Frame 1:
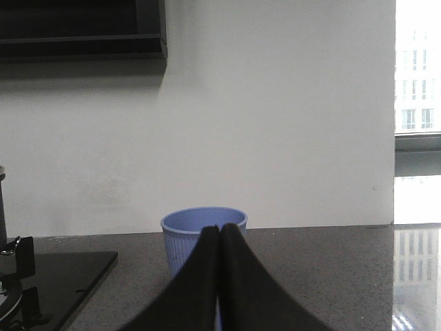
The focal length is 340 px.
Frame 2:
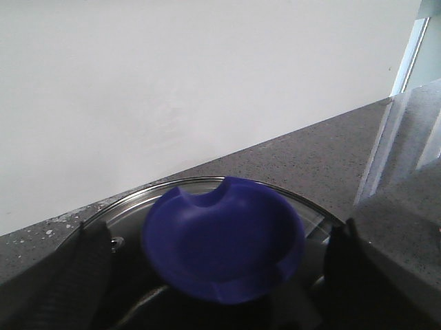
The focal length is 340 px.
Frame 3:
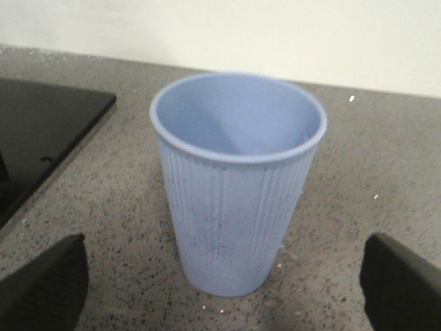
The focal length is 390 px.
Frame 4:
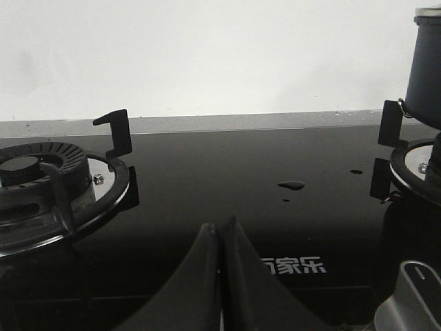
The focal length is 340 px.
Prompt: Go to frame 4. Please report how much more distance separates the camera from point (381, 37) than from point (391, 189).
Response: approximately 22.0 cm

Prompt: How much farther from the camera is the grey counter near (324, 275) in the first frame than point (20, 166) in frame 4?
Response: 14.5 cm

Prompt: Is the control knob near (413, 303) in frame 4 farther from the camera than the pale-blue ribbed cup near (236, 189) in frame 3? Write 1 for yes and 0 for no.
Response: 1

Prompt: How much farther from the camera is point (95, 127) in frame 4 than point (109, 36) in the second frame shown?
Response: 17.1 cm

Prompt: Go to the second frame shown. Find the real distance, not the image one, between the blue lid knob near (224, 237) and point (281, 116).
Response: approximately 43.5 cm

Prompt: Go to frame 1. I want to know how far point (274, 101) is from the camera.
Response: approximately 58.9 cm

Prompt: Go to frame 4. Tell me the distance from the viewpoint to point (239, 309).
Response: approximately 6.7 cm

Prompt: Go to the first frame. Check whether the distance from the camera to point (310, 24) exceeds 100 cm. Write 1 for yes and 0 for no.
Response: 0

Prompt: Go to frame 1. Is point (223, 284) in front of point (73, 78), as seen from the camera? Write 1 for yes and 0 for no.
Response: 1

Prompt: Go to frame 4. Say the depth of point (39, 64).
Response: approximately 52.0 cm

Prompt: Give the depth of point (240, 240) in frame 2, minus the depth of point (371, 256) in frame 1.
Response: -35.4 cm

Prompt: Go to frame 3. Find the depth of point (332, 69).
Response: approximately 45.4 cm

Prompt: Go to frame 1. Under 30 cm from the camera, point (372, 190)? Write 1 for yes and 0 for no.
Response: 0

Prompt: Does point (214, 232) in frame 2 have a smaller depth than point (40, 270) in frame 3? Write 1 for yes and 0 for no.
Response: 0

